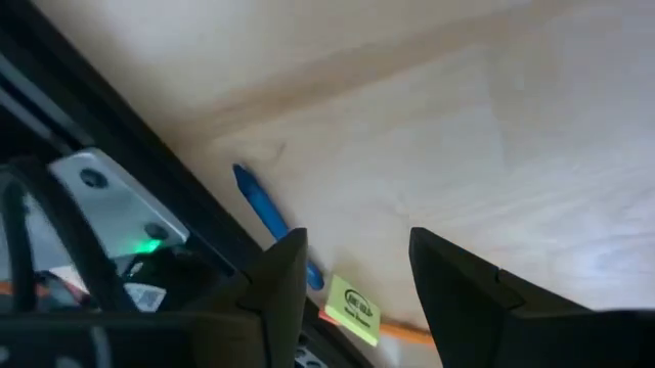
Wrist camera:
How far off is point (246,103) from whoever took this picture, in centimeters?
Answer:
about 11 centimeters
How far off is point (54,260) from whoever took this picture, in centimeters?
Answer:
about 14 centimeters
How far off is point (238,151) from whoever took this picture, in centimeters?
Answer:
about 13 centimeters
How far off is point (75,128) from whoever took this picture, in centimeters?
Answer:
about 11 centimeters
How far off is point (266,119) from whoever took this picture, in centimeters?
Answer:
about 11 centimeters
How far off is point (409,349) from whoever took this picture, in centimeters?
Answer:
about 23 centimeters
